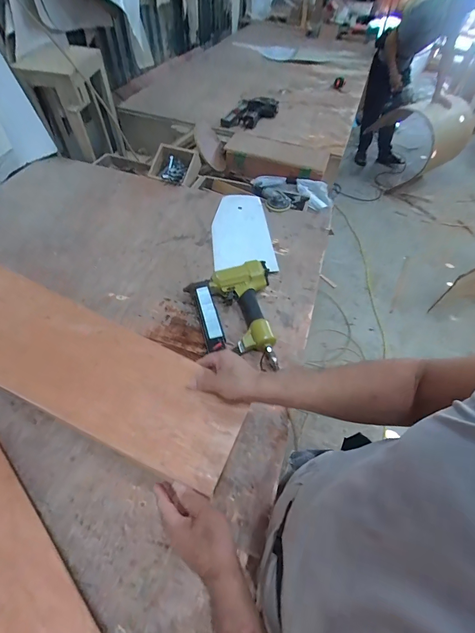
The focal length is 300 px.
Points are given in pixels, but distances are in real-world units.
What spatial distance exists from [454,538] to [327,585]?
12.3 centimetres

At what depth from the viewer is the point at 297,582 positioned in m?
0.282

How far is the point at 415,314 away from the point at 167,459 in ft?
5.936

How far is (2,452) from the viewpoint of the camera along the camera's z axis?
58.7 cm

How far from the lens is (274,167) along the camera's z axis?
1.365 m

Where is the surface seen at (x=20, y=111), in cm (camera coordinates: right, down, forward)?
(-75.5, -71.4, 105.5)

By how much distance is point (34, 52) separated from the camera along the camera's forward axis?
3.248ft

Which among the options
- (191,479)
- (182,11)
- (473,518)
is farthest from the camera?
(182,11)

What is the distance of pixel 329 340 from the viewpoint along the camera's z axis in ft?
5.376

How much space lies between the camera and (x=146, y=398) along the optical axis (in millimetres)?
497

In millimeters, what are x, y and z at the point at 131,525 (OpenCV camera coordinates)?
(-189, 373, 542)

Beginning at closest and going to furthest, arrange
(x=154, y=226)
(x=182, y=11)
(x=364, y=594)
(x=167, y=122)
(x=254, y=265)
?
1. (x=364, y=594)
2. (x=254, y=265)
3. (x=154, y=226)
4. (x=167, y=122)
5. (x=182, y=11)

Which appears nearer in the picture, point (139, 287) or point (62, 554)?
point (62, 554)

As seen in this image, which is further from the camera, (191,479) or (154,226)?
(154,226)

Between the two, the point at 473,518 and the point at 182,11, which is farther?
the point at 182,11

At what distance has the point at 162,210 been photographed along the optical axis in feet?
3.398

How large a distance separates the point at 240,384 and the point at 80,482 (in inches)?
15.10

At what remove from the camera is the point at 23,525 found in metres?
0.508

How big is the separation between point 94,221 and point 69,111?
0.459m

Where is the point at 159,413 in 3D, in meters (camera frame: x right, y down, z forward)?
(-0.125, 0.155, 0.485)

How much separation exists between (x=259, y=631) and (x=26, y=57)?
1548mm

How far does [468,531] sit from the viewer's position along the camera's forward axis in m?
0.175

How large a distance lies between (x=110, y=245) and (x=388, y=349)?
1518 mm
